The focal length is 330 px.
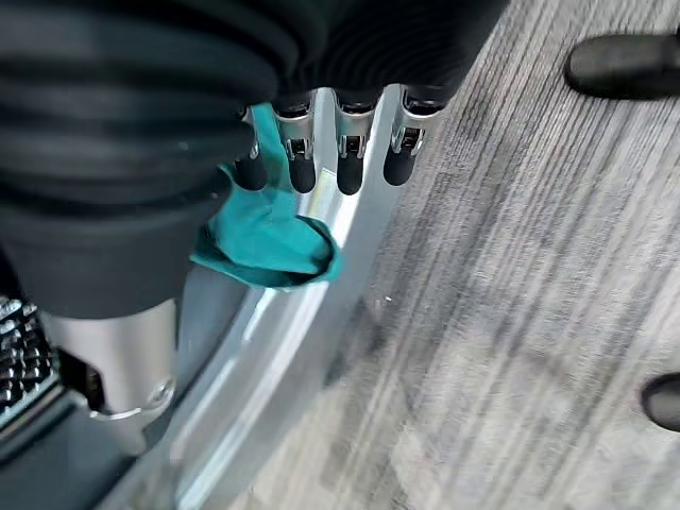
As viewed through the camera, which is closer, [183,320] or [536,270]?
[183,320]

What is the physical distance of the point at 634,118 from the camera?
1.121 feet

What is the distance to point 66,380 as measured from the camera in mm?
64

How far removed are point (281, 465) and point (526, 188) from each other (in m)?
0.558

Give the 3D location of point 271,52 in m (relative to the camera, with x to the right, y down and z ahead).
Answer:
(-0.009, -0.035, 0.053)

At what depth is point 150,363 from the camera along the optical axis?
0.069 metres

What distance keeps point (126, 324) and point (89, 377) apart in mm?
14

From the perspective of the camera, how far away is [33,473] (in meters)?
0.132

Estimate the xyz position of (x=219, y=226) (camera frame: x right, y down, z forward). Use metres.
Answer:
(-0.047, -0.020, 0.148)

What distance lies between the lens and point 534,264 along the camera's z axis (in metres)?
0.389

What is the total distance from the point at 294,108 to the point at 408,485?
20.91 inches

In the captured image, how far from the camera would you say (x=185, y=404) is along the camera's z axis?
0.181 metres

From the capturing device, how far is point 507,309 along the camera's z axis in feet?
1.330

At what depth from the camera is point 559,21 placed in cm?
35.5

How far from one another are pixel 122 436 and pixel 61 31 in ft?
0.252

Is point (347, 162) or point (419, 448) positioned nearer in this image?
point (347, 162)

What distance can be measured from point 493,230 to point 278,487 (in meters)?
0.541

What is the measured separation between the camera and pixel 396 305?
0.454 metres

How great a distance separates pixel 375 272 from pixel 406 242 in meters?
0.058

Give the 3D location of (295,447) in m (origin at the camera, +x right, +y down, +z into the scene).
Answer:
(-0.048, 0.292, 0.554)

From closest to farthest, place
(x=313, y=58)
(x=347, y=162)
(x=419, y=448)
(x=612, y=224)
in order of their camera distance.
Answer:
(x=313, y=58)
(x=347, y=162)
(x=612, y=224)
(x=419, y=448)

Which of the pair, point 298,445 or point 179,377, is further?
point 298,445

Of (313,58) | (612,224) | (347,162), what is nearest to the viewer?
(313,58)
